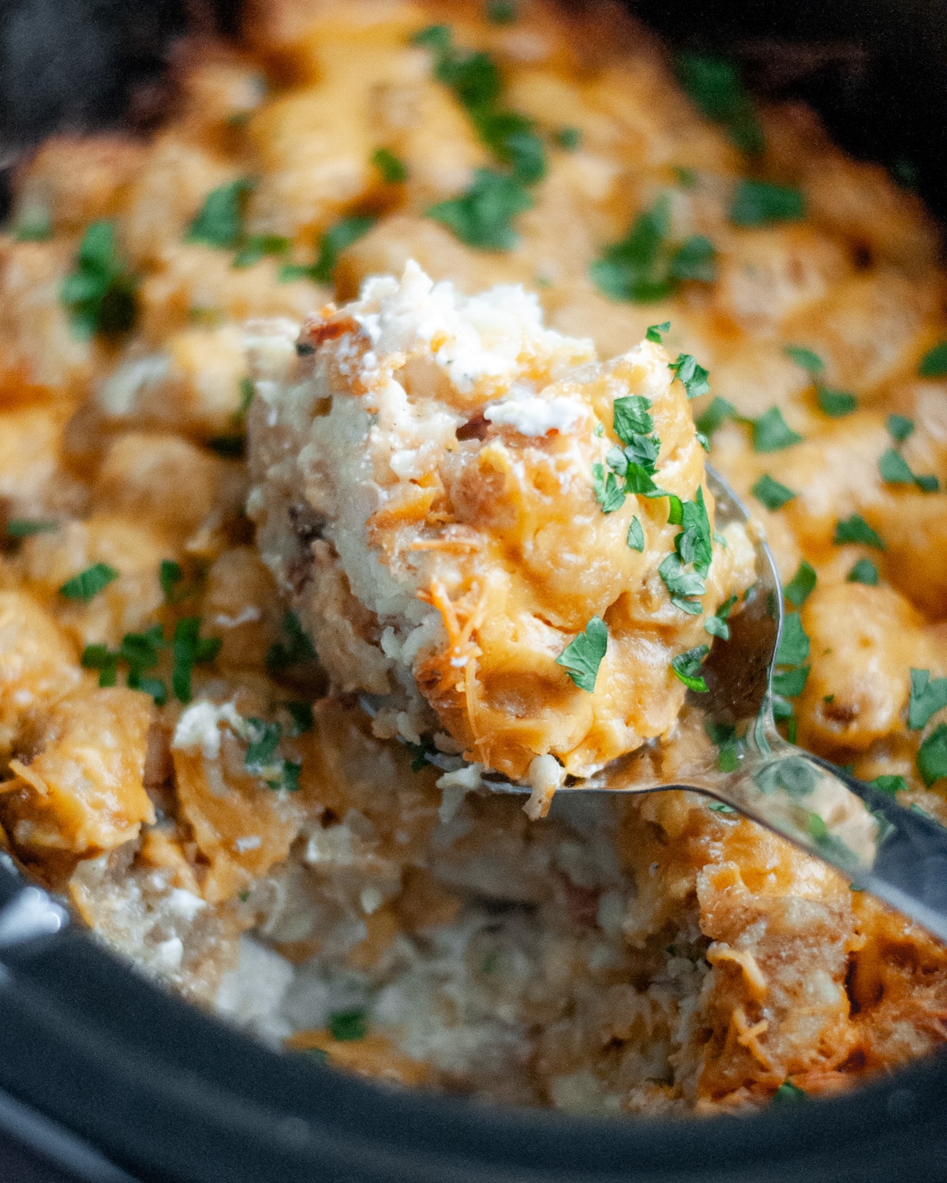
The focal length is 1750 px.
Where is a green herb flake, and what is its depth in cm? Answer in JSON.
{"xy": [99, 285], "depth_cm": 34.6}
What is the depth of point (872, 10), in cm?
35.5
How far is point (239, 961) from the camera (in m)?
0.314
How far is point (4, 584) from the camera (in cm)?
31.3
